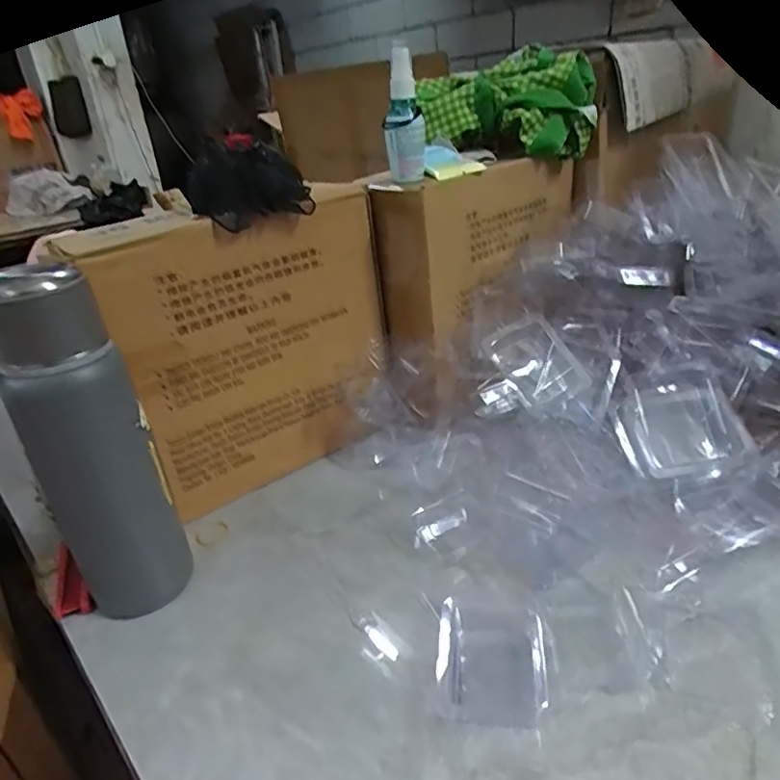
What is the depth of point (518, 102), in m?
0.630
